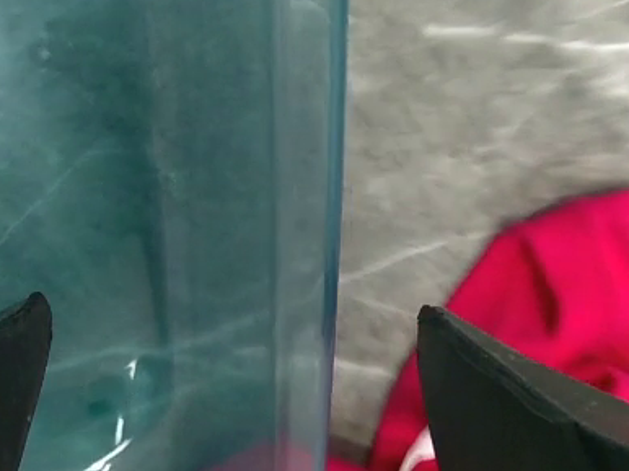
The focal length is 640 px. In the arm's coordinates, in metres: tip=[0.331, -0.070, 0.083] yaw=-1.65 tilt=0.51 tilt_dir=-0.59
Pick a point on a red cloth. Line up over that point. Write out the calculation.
Red cloth: at (569, 286)
Going straight down, the gripper lands at: (184, 206)
Gap right in the image ≈ 0.137 m
Gap up in the image ≈ -0.034 m
Image right, in the arm's axes = (cos(yaw), sin(yaw)) = (cos(-1.65), sin(-1.65)) = (-0.079, -0.997)
Image up, in the arm's axes = (-sin(yaw), cos(yaw)) = (0.997, -0.079)
Move = gap right * image right + gap up * image up = 0.137 * (-0.079, -0.997) + (-0.034) * (0.997, -0.079) = (-0.045, -0.134) m
Target = tip + move = (0.331, -0.070) + (-0.045, -0.134) = (0.286, -0.204) m
Distance to move = sqrt((-0.045)^2 + (-0.134)^2) = 0.141 m
Lined up before the move (within 0.02 m)? 0.141 >= 0.02, so no
